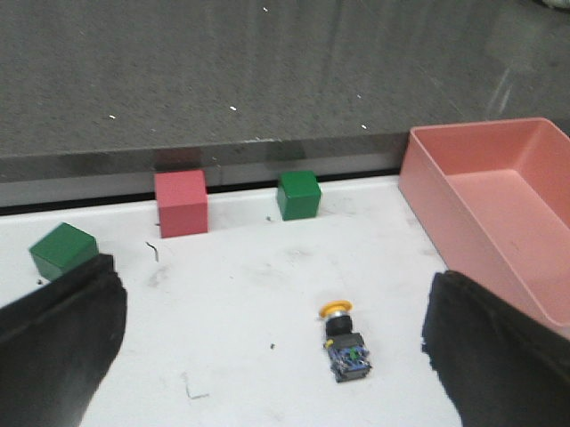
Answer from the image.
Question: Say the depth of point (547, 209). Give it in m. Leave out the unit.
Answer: 0.667

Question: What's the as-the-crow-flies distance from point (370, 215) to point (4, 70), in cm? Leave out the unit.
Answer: 55.7

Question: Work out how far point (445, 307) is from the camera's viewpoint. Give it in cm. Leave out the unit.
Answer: 9.3

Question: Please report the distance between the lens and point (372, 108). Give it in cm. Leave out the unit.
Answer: 65.3

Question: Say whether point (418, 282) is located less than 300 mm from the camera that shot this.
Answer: No

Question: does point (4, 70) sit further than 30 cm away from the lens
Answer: Yes

